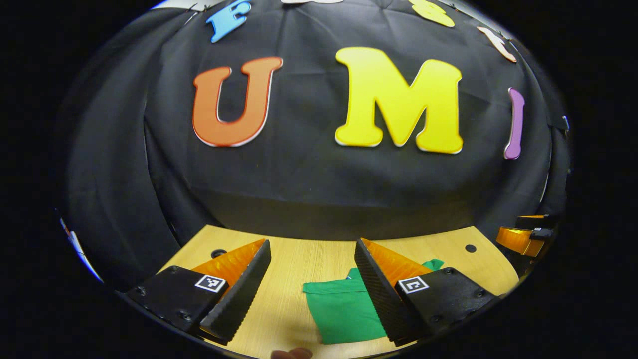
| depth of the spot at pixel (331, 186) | 388 millimeters |
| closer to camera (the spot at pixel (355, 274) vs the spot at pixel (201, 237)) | The spot at pixel (355, 274) |
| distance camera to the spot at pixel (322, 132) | 338 millimeters |
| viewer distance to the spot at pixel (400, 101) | 294 millimeters |
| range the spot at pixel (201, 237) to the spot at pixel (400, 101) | 792 millimeters |
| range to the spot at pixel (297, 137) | 344 millimeters |
